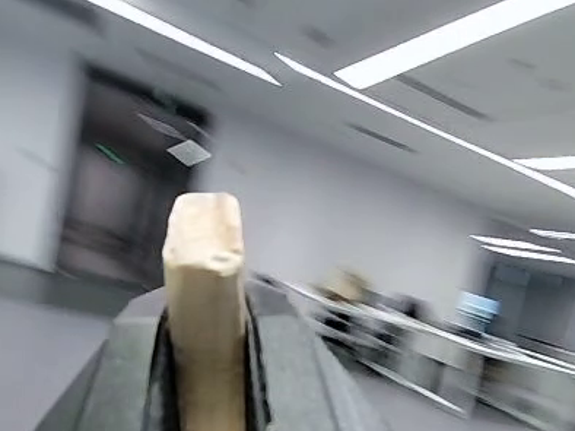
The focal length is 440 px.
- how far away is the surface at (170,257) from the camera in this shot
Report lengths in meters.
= 0.070
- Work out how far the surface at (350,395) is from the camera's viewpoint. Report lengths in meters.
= 0.062
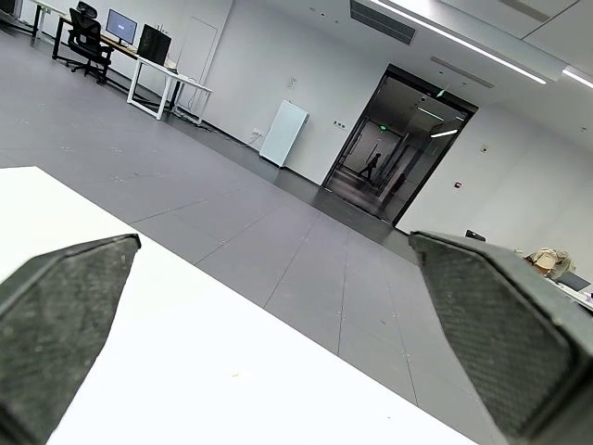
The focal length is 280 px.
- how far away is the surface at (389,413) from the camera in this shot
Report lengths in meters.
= 0.384
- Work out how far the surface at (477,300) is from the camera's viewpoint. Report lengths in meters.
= 0.067
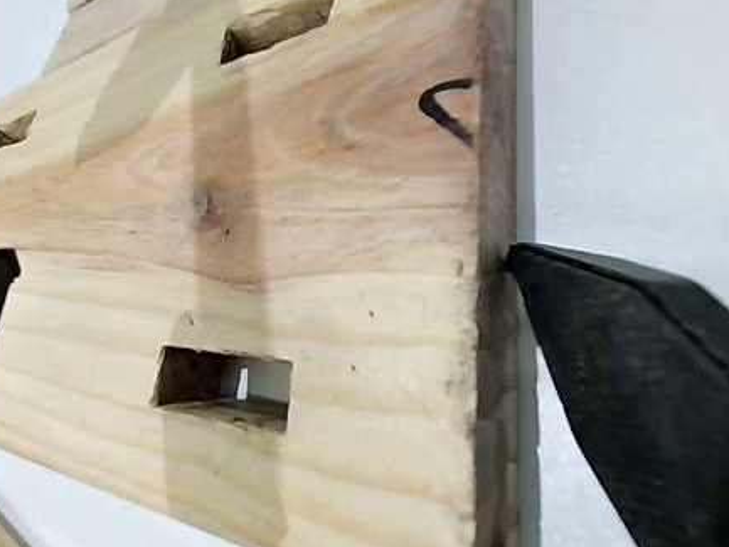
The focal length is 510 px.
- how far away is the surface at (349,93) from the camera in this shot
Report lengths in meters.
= 0.106
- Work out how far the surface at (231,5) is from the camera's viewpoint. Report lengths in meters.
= 0.145
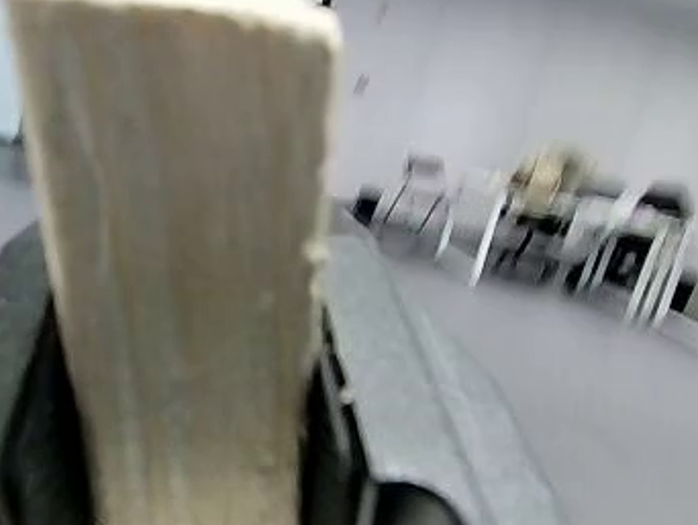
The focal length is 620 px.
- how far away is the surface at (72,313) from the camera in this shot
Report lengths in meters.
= 0.057
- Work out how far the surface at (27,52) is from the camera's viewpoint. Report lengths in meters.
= 0.048
